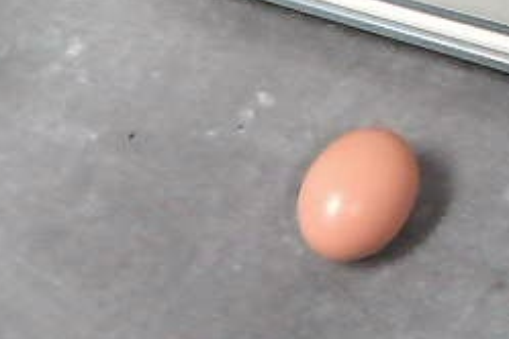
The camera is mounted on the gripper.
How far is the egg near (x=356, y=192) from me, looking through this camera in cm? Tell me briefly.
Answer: The camera sees the egg near (x=356, y=192) at a depth of 35.6 cm.
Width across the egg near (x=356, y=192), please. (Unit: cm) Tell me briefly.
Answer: The egg near (x=356, y=192) has a width of 5.6 cm.
